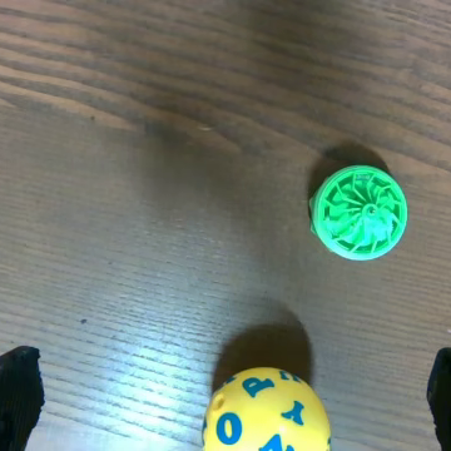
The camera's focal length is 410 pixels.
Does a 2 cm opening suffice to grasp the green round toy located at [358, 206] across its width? no
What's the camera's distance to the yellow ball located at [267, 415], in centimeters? 18.8 cm
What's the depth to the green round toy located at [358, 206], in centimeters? 22.1 cm
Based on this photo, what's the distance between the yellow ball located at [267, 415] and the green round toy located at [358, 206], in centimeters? 11.6 cm
